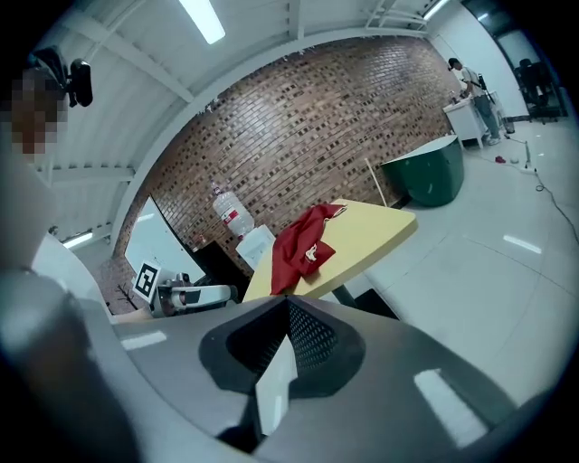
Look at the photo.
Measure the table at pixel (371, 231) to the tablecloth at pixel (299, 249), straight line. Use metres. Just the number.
0.24

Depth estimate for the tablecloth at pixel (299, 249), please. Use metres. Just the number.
0.49

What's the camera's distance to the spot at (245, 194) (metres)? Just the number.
1.48

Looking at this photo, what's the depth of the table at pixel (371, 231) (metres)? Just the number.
0.35

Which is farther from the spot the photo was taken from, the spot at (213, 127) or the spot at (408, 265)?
spot at (213, 127)

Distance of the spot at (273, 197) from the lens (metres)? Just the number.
1.49

